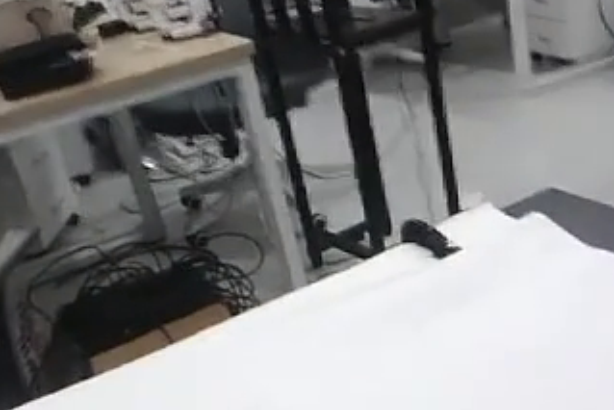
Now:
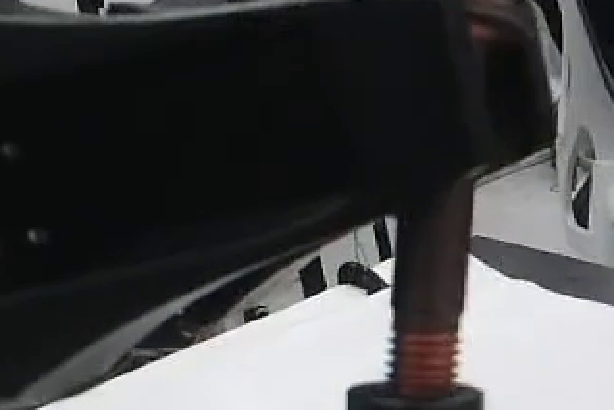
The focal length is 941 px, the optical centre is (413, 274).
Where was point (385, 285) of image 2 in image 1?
[456, 248]
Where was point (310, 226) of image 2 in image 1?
moved
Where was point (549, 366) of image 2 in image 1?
out of view
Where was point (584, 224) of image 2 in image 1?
out of view
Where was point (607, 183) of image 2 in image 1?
out of view
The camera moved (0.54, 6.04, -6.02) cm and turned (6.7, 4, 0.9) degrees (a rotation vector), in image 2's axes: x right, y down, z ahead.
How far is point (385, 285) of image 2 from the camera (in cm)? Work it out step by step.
Match in image 1: (456, 248)
Lens distortion: small
Without the rotation = (456, 248) rotated by (-6.7, -4, -0.9) degrees = (391, 358)
Parallax in y = 358 - 285 = 73 px
Pixels from centre = 358 - 274 = 84 px
Depth = (focal length × move down - pixels from centre × move ahead) / parallax = (941 × 6.04 - 84 × (-6.02)) / 73 = (5683.64 - (-505.68)) / 73 = 6189.32 / 73 = 84.8 cm
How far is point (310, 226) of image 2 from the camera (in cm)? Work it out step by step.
Match in image 1: it moved, so can't triangulate
Estimated depth ≈ 11.7 cm
